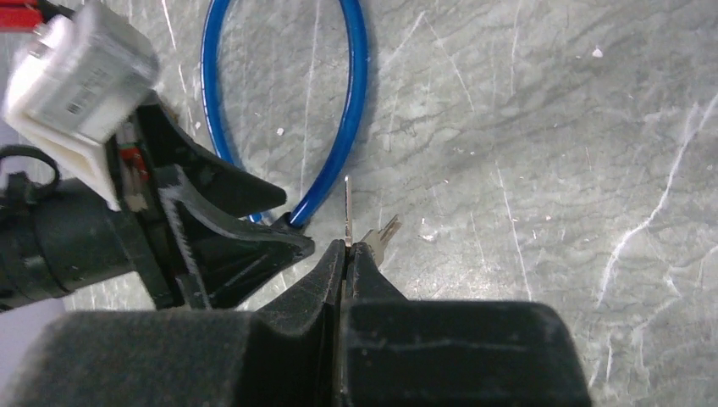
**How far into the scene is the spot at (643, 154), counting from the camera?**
Close to 180 millimetres.

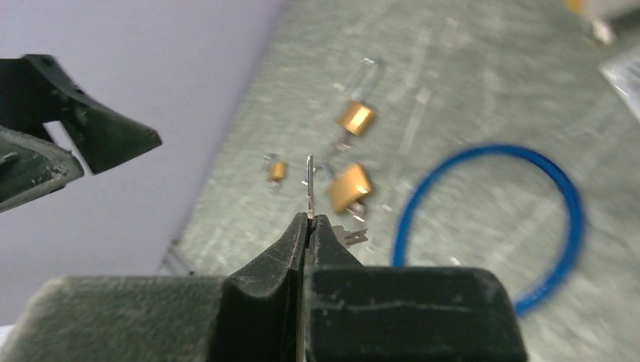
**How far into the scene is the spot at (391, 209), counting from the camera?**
Close to 432 millimetres.

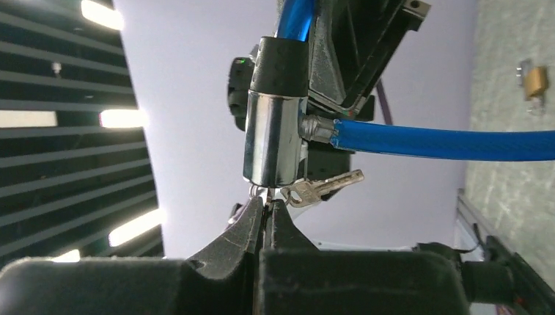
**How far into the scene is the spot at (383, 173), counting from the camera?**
Close to 770 millimetres.

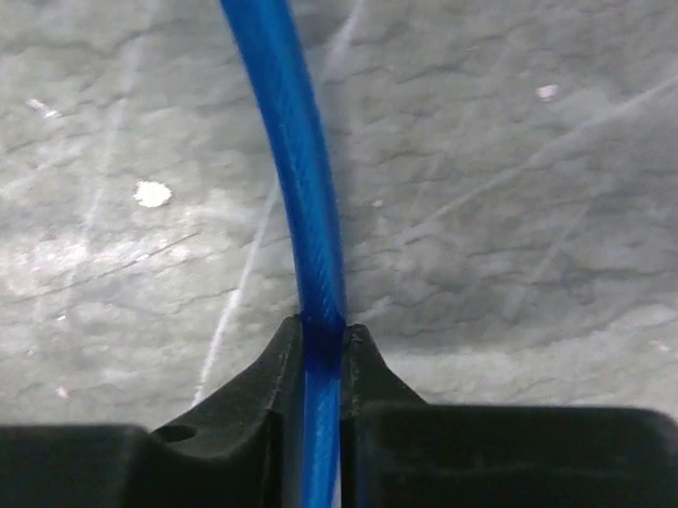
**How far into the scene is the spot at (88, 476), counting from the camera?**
Close to 32 millimetres.

